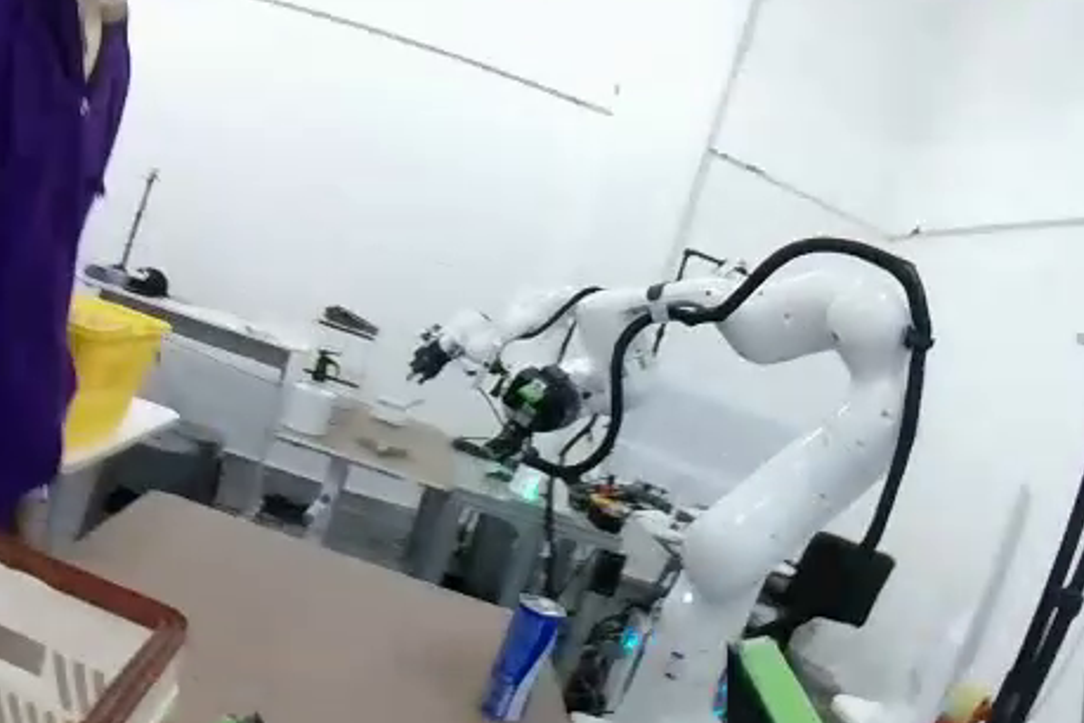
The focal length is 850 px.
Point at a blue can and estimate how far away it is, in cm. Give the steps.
Position in the image: (534, 629)
Endpoints: (497, 721), (547, 599)
Size in the image = sqrt((547 - 497)**2 + (721 - 599)**2) = 132 px
Actual size ~ 14.0 cm
Distance = focal length * actual size / size in the image = 850 * 14.0 / 132 = 90.2 cm
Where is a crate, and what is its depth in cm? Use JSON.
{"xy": [20, 719], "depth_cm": 40.2}
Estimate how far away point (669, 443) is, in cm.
284.4
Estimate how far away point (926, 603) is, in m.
3.543
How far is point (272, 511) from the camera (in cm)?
424.6
